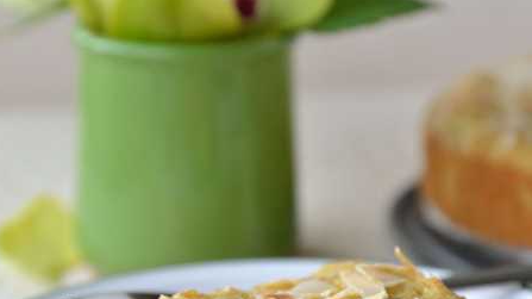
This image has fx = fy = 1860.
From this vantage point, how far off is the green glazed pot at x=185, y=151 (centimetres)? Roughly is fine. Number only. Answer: 83
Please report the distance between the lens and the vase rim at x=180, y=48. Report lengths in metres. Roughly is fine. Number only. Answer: 0.82
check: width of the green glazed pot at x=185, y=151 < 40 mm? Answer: no
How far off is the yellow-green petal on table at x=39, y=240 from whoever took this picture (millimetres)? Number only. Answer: 893
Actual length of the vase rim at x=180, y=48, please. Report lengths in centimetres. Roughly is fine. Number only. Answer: 9
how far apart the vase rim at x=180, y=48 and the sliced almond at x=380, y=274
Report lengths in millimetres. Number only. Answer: 204
